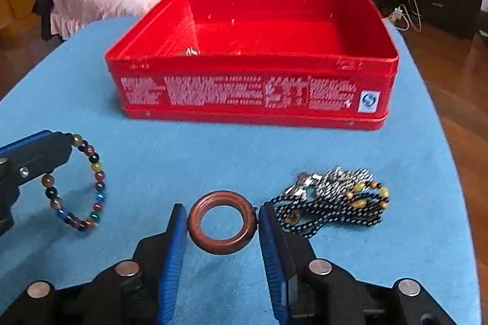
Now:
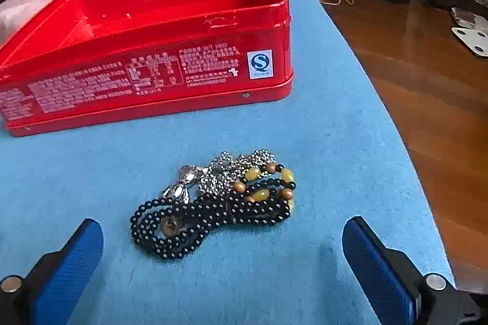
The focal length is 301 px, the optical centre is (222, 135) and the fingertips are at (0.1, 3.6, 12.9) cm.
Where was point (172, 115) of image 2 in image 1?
[290, 127]
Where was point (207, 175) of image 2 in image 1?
[322, 182]
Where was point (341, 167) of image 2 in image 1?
[417, 191]
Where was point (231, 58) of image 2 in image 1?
[348, 92]
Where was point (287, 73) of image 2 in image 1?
[385, 111]
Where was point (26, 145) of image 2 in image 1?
[143, 127]
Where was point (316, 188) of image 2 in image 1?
[399, 204]
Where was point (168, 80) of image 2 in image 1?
[295, 100]
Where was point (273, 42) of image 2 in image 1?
[382, 87]
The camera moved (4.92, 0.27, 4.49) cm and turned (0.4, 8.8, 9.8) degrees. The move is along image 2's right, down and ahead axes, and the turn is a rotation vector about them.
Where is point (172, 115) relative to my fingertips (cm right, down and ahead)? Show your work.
In image 1: (290, 127)
Lens distortion: small
Without the rotation = (290, 127) rotated by (-0.4, -8.8, -9.8) degrees = (241, 122)
Shift in x = 241 - 172 = 69 px
Pixels from centre = 241 - 222 = 19 px
Depth = (focal length * move right - pixels from centre * move ahead) / shift = (301 * 4.92 - 19 * 4.49) / 69 = (1480.92 - 85.31) / 69 = 1395.61 / 69 = 20.2 cm
Right of the camera = (x - centre x) * depth / focal length = (172 - 222) * 20.2 / 301 = -3.4 cm
Down from the camera = (y - centre y) * depth / focal length = (115 - 135) * 20.2 / 301 = -1.3 cm
From the fingertips = (right, down, depth) - fingertips = (-3.4, -1.3, 20.2) - (0.1, 3.6, 12.9) = (-3.5, -4.9, 7.3) cm
Is that point where the fingertips would close? no
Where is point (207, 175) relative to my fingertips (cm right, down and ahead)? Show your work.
In image 1: (322, 182)
Lens distortion: too large to triangulate
Depth: about 15.1 cm
Right of the camera = (x - centre x) * depth / focal length = (207 - 222) * 15.1 / 301 = -0.8 cm
Down from the camera = (y - centre y) * depth / focal length = (175 - 135) * 15.1 / 301 = 2.0 cm
From the fingertips = (right, down, depth) - fingertips = (-0.8, 2.0, 15.1) - (0.1, 3.6, 12.9) = (-0.9, -1.6, 2.2) cm
Is that point where the fingertips would close? no
